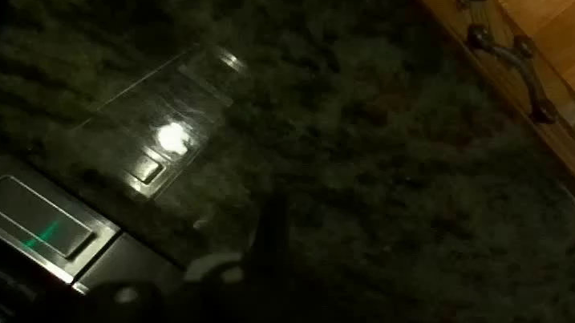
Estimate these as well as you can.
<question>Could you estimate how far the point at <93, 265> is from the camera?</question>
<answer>It's roughly 359 millimeters from the lens.</answer>
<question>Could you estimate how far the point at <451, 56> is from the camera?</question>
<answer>It's roughly 307 millimeters from the lens.</answer>
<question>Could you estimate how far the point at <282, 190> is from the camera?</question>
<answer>It's roughly 368 millimeters from the lens.</answer>
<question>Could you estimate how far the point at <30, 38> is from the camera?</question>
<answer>It's roughly 366 millimeters from the lens.</answer>
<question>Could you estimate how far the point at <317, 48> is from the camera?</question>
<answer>It's roughly 323 millimeters from the lens.</answer>
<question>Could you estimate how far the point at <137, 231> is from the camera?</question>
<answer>It's roughly 410 millimeters from the lens.</answer>
